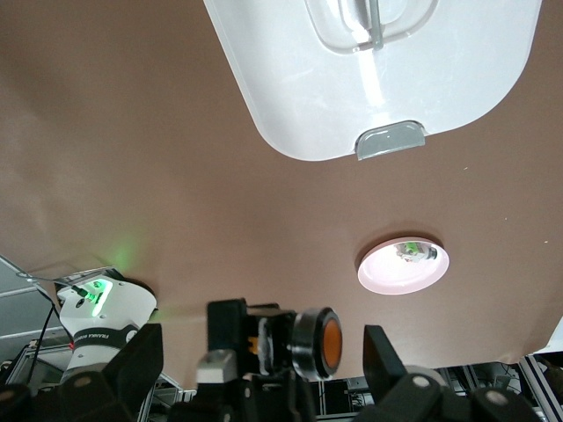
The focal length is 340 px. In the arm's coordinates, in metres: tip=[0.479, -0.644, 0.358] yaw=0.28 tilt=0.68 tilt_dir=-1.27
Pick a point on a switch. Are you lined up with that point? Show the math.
Switch: pixel (321, 341)
Where the gripper would land if lowered vertically: (268, 123)
Error right in the picture ≈ 0.042 m
Error up in the picture ≈ -0.123 m
Picture right, in the arm's axes = (cos(yaw), sin(yaw)) = (cos(0.28), sin(0.28)) = (0.961, 0.276)
Picture up, in the arm's axes = (-sin(yaw), cos(yaw)) = (-0.276, 0.961)
Move = error right · picture right + error up · picture up = 0.042 · (0.961, 0.276) + (-0.123) · (-0.276, 0.961) = (0.074, -0.107) m
Target = tip + move = (0.479, -0.644) + (0.074, -0.107) = (0.553, -0.751) m
Distance to move = √(0.074² + (-0.107)²) = 0.130 m
Lined up (within 0.02 m)? 0.130 ≥ 0.02, so no
